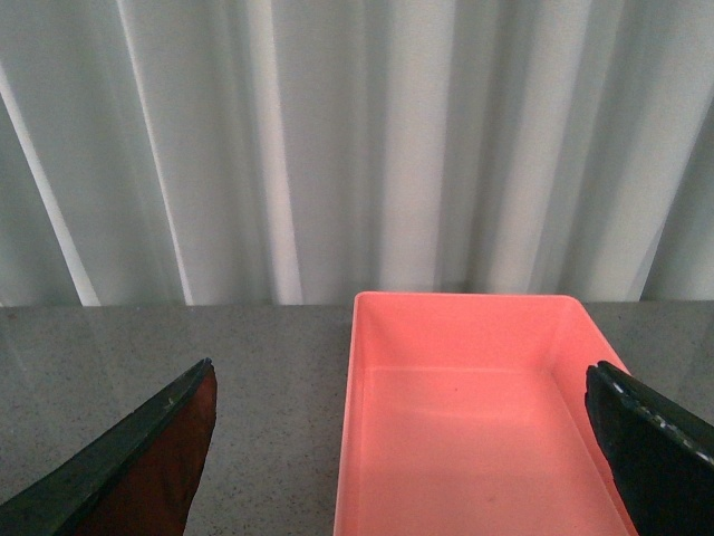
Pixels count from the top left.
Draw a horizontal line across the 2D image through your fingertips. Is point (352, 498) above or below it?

Point (352, 498) appears below the fingertips in the 2D image.

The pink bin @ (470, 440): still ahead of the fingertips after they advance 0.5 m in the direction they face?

no

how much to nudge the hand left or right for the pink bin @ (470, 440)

Just about 10.5 cm to the right.

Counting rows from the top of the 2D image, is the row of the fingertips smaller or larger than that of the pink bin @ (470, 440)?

The row number is smaller for the fingertips.

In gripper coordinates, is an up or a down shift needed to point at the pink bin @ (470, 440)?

Move the gripper down.

